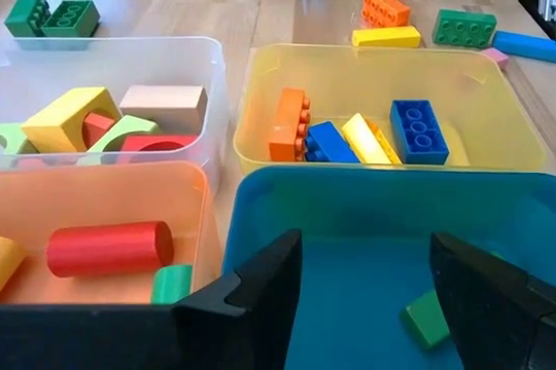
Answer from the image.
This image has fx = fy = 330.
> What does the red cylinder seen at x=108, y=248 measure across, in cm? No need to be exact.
3
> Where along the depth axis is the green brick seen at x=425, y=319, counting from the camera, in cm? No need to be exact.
19
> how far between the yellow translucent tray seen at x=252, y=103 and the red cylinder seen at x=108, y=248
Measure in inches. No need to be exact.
5
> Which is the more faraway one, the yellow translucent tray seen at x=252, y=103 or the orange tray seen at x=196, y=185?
yellow translucent tray
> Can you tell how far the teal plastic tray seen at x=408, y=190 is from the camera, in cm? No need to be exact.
20
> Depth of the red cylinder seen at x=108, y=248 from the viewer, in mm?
191
